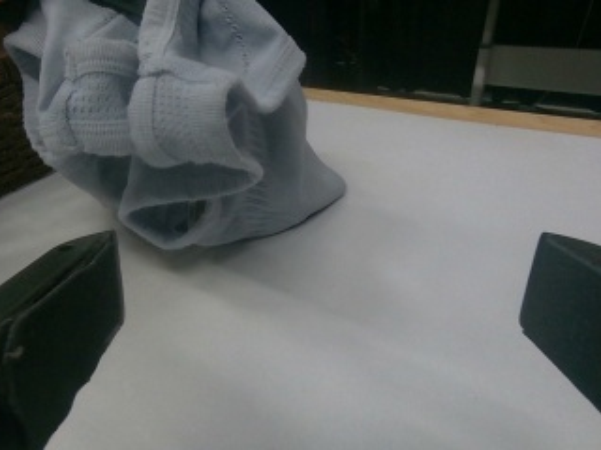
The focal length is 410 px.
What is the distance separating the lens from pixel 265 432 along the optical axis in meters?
0.178

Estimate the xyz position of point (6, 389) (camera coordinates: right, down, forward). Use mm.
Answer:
(-41, 23, 55)

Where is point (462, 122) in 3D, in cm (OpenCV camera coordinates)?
(16.7, -10.6, 42.9)

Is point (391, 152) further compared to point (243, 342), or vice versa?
point (391, 152)

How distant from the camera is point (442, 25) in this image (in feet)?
5.608

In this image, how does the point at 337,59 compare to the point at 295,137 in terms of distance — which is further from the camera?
the point at 337,59

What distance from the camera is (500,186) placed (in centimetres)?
32.5

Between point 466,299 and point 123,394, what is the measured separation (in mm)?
189

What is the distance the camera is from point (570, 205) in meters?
0.299

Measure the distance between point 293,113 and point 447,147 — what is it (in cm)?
20.8

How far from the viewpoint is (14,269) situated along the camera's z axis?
27.7 cm

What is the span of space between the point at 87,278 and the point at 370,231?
23.4 cm

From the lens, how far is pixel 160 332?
0.226 metres

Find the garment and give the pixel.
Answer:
(166, 113)

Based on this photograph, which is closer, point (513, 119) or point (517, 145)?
point (517, 145)

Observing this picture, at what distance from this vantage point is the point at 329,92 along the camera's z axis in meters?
0.591

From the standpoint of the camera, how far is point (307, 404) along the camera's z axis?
0.188 metres
